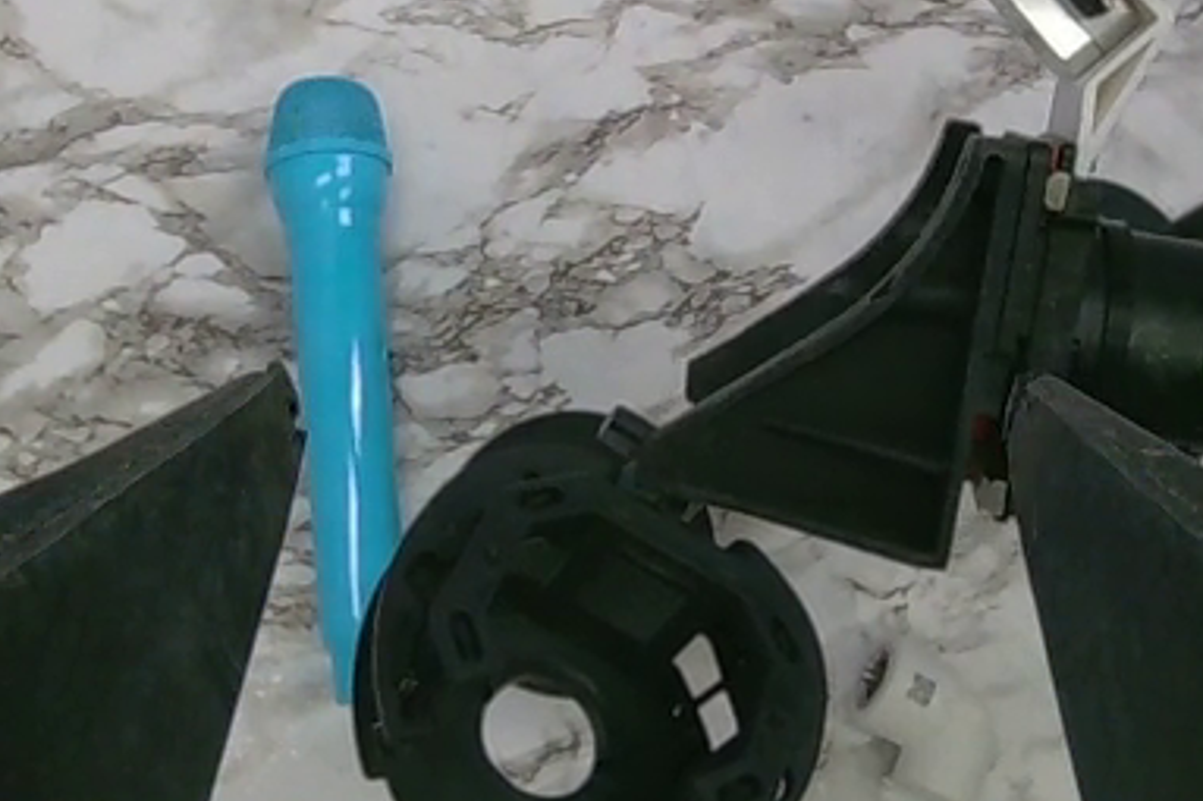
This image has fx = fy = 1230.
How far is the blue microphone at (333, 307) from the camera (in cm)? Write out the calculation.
Physical span ~ 23.3 cm
Edges: (327, 76), (344, 701)
Span in the image = sqrt((344 - 327)**2 + (701 - 76)**2) = 625 px
Depth = focal length * physical span / span in the image = 1230 * 23.3 / 625 = 45.9 cm
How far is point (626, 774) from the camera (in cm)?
28.5
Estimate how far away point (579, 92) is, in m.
0.558
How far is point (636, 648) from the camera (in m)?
0.291
